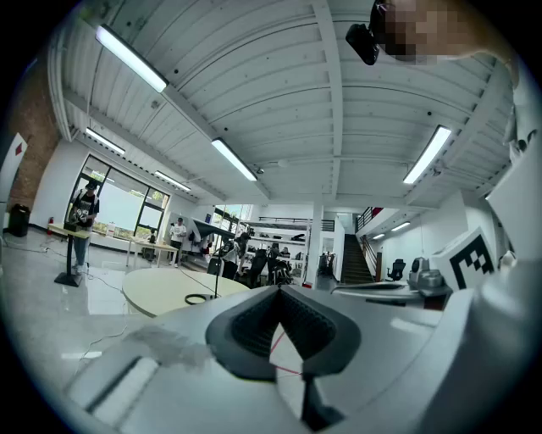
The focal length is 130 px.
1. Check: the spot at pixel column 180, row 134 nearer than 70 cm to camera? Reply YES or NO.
NO
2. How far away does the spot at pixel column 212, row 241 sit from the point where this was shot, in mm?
Its depth is about 5023 mm.
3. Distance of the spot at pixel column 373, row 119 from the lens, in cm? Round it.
The spot at pixel column 373, row 119 sits about 99 cm away.
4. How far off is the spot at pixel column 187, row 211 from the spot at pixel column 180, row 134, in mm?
That's roughly 3084 mm.
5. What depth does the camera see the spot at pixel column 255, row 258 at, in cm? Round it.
Around 213 cm.
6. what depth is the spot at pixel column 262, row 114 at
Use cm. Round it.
Around 127 cm.
